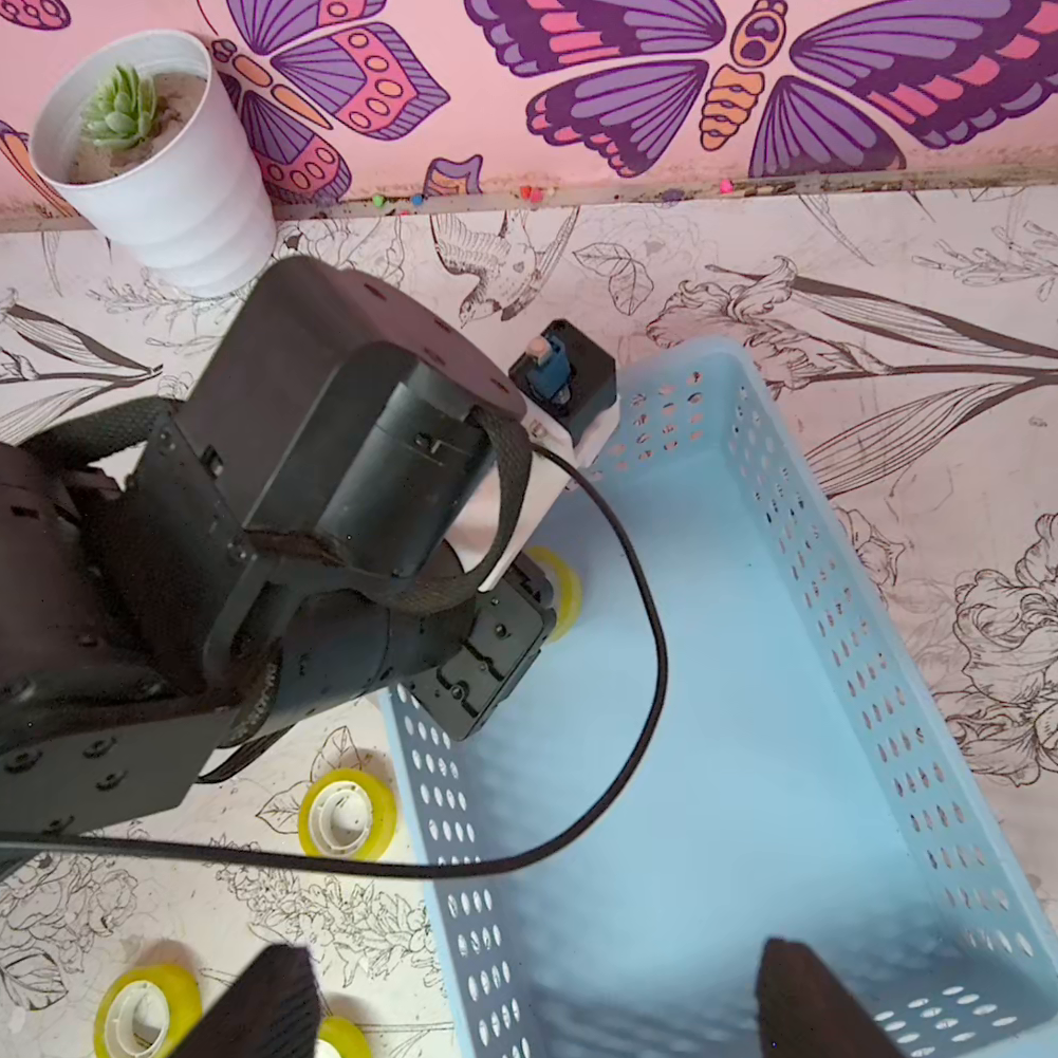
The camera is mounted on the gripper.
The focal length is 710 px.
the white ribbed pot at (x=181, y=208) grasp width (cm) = 11
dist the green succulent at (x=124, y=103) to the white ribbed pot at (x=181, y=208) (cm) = 7
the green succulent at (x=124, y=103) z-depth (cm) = 46
